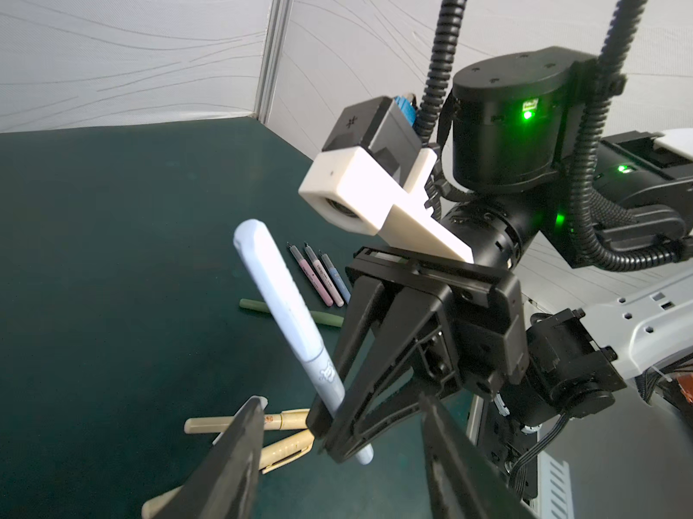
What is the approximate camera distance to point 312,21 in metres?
0.645

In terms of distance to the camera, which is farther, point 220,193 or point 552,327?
point 220,193

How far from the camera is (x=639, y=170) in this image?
0.196 metres

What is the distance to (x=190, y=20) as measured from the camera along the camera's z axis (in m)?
0.524

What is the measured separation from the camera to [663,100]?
1.442 feet

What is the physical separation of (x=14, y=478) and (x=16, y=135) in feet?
1.449

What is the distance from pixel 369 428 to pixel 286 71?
797mm

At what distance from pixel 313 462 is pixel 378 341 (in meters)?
0.200

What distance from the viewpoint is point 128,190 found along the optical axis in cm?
41.4

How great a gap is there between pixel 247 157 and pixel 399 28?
15.40 inches

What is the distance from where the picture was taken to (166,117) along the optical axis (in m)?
0.589

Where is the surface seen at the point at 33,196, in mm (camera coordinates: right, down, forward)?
(-388, -73, 348)

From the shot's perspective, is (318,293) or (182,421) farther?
(318,293)

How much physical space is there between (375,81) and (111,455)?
27.21 inches

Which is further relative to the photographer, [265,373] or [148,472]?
[265,373]

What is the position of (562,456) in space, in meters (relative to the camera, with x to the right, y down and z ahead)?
(0.277, 0.237, 0.389)

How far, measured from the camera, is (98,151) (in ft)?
1.458

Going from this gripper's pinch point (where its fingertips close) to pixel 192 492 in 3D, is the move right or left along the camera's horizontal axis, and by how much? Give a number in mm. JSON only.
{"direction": "left", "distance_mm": 28}

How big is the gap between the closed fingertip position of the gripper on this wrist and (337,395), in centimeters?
4.0

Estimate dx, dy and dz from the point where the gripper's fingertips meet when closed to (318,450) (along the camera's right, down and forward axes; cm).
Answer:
(-2.4, 12.3, 18.8)

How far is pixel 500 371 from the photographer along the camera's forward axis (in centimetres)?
15.1

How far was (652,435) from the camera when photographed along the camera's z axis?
48.7 cm

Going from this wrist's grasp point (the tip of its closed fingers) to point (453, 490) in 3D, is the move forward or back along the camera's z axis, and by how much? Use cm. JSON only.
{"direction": "back", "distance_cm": 2.8}

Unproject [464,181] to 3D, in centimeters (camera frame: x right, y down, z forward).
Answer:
(7.6, -4.8, 18.8)

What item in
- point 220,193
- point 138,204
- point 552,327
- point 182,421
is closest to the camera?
point 182,421

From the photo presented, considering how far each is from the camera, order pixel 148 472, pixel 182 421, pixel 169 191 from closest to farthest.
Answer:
pixel 148 472, pixel 182 421, pixel 169 191

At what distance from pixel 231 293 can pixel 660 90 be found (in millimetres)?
678
